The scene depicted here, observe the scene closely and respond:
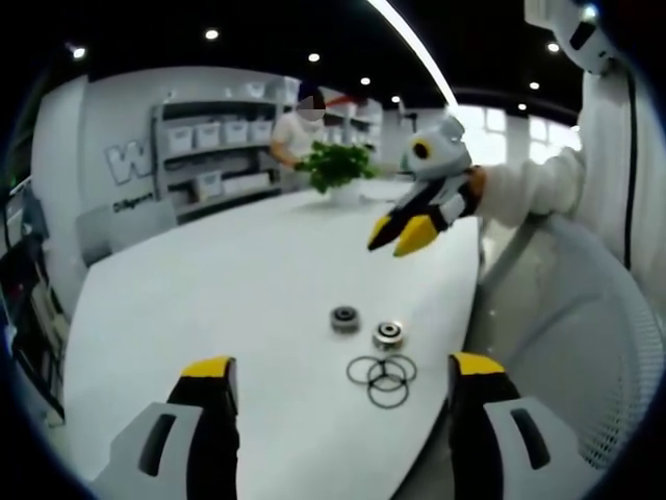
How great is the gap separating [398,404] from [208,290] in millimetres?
391

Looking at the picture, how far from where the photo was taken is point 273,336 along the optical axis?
283 mm

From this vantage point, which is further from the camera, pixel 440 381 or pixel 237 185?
pixel 237 185

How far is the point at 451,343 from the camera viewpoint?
25.3cm

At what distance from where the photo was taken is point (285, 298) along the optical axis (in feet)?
1.209

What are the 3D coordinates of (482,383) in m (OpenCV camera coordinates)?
(0.062, 0.055, 0.068)

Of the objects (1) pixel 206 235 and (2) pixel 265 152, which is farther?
(2) pixel 265 152

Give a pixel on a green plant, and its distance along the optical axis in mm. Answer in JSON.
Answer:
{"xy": [338, 165], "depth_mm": 876}

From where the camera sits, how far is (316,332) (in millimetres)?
292

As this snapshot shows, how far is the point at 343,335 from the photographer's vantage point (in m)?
0.284

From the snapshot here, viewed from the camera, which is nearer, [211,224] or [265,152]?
[211,224]

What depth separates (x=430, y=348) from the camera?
251 mm

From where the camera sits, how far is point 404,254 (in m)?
0.214

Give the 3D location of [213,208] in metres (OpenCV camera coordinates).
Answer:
(-1.563, -0.590, 2.438)

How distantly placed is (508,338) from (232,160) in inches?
121.58

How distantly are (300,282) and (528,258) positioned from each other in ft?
1.336

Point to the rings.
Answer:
[383, 375]

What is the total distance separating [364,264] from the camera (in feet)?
1.547

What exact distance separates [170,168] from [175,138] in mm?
611
